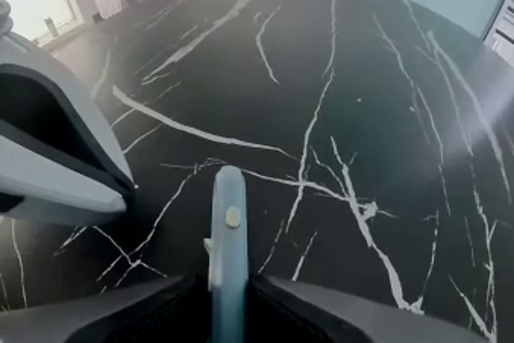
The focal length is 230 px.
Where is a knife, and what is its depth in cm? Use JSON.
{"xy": [226, 269], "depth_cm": 10.2}
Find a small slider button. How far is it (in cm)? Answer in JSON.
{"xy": [234, 216], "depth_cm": 11.1}
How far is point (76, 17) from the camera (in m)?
2.210
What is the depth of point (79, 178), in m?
0.090
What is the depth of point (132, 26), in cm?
30.8
